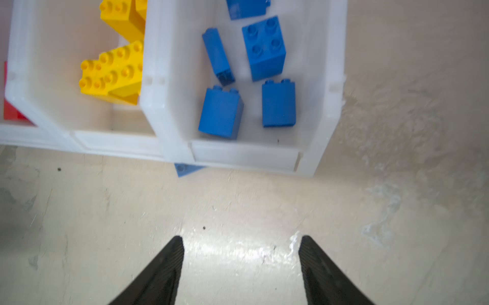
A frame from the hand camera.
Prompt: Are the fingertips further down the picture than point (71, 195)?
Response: Yes.

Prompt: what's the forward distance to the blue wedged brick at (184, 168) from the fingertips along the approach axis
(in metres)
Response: 0.088 metres.

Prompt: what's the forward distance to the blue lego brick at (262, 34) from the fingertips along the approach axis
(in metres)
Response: 0.110 metres.

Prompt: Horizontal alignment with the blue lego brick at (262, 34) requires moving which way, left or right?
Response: Right.

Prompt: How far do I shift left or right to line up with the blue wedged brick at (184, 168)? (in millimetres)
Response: Left by 57 millimetres.

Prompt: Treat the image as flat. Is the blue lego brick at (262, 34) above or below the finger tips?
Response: Above.

